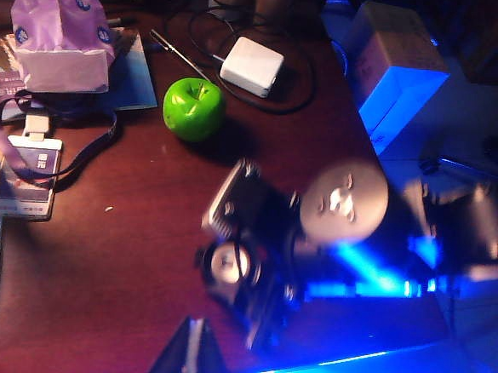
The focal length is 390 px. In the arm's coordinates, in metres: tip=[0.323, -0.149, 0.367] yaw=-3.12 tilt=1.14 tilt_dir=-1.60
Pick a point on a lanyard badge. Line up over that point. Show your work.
Lanyard badge: at (25, 178)
Going straight down, the gripper lands: below the image
Offset right in the image ≈ -0.192 m
Offset up in the image ≈ 0.222 m
Image right, in the arm's axes = (cos(yaw), sin(yaw)) = (cos(-3.12), sin(-3.12)) = (-1.000, -0.022)
Image up, in the arm's axes = (-sin(yaw), cos(yaw)) = (0.022, -1.000)
Move = offset right × image right + offset up × image up = -0.192 × (-1.000, -0.022) + 0.222 × (0.022, -1.000) = (0.197, -0.218) m
Target = tip + move = (0.323, -0.149) + (0.197, -0.218) = (0.520, -0.367) m
Distance to move = √(0.197² + (-0.218)²) = 0.294 m
Lined up already (within 0.02 m)? 0.294 ≥ 0.02, so no
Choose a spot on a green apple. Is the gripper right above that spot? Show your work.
Green apple: at (193, 109)
Going straight down, the gripper lands: below the image
Offset right in the image ≈ -0.012 m
Offset up in the image ≈ 0.306 m
Image right, in the arm's axes = (cos(yaw), sin(yaw)) = (cos(-3.12), sin(-3.12)) = (-1.000, -0.022)
Image up, in the arm's axes = (-sin(yaw), cos(yaw)) = (0.022, -1.000)
Move = offset right × image right + offset up × image up = -0.012 × (-1.000, -0.022) + 0.306 × (0.022, -1.000) = (0.019, -0.306) m
Target = tip + move = (0.323, -0.149) + (0.019, -0.306) = (0.342, -0.455) m
Distance to move = √(0.019² + (-0.306)²) = 0.307 m
Lined up (within 0.02 m)? 0.307 ≥ 0.02, so no
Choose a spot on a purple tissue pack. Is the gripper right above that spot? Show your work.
Purple tissue pack: at (60, 41)
Going straight down, the gripper lands: below the image
Offset right in the image ≈ -0.169 m
Offset up in the image ≈ 0.350 m
Image right, in the arm's axes = (cos(yaw), sin(yaw)) = (cos(-3.12), sin(-3.12)) = (-1.000, -0.022)
Image up, in the arm's axes = (-sin(yaw), cos(yaw)) = (0.022, -1.000)
Move = offset right × image right + offset up × image up = -0.169 × (-1.000, -0.022) + 0.350 × (0.022, -1.000) = (0.177, -0.346) m
Target = tip + move = (0.323, -0.149) + (0.177, -0.346) = (0.500, -0.495) m
Distance to move = √(0.177² + (-0.346)²) = 0.389 m
Lined up (within 0.02 m)? 0.389 ≥ 0.02, so no
